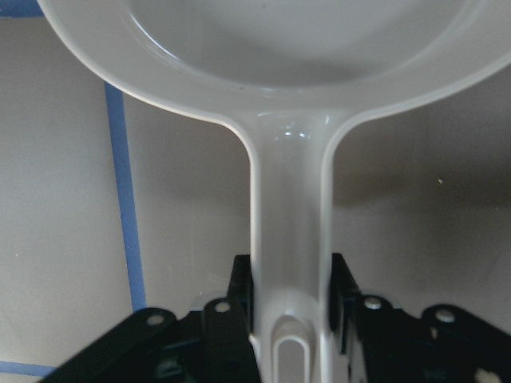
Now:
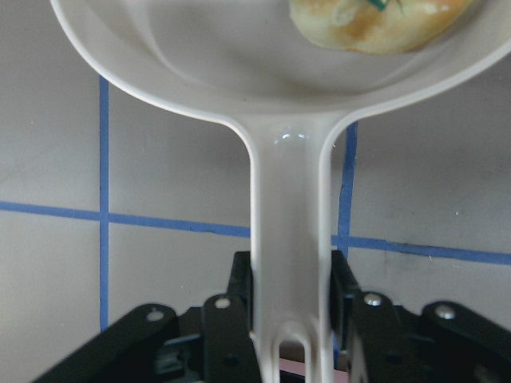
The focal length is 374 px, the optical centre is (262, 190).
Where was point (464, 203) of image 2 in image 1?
out of view
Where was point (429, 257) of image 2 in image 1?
out of view
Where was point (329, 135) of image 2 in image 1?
moved
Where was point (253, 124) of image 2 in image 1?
moved
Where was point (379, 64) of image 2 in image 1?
out of view
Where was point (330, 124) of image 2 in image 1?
moved
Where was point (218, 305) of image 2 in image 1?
on the gripper
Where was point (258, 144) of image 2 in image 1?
moved
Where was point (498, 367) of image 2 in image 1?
on the gripper
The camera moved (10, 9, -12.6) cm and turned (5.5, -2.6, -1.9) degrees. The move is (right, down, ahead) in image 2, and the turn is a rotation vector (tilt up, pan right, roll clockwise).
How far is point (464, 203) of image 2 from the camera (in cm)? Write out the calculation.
In image 1: out of view, so can't triangulate
Estimated depth: about 30.3 cm
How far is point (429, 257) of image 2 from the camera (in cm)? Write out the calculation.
In image 1: out of view, so can't triangulate
Estimated depth: about 31.4 cm
